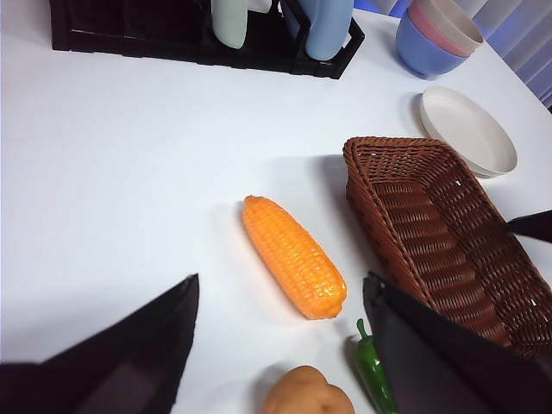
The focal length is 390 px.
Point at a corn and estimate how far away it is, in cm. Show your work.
Position in the image: (296, 259)
Edge pixels: (248, 195), (336, 315)
Size in the image = √((336 − 248)² + (315 − 195)²) = 149 px
Actual size ≈ 13.9 cm
Depth = focal length × actual size / size in the image = 390 × 13.9 / 149 = 36.4 cm
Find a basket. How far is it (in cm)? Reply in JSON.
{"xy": [443, 245], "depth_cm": 48.0}
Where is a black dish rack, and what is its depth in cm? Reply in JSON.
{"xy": [166, 29], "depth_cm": 49.5}
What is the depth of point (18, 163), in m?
0.34
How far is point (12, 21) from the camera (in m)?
0.43
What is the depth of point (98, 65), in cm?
44.3
